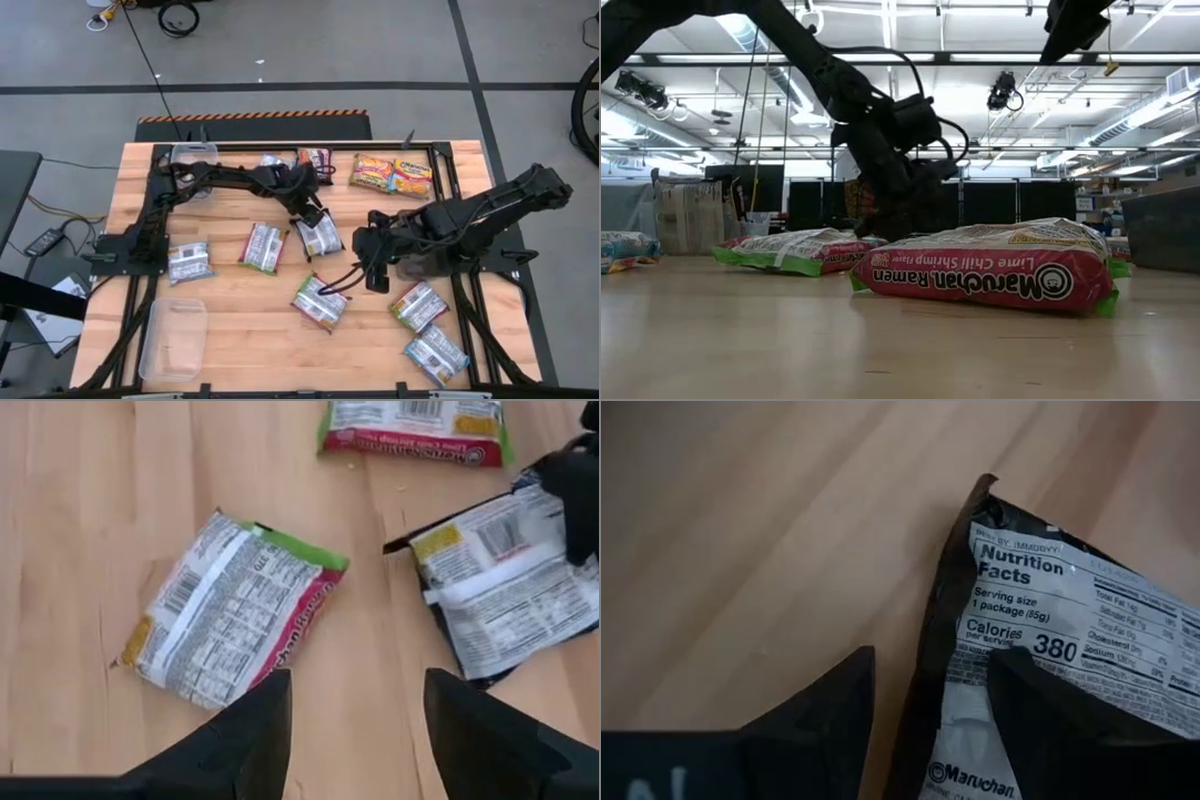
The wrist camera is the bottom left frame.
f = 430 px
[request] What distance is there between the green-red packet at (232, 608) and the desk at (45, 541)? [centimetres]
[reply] 18 cm
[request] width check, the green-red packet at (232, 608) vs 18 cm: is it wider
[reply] no
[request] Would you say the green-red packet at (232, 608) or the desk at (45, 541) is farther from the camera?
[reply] the desk
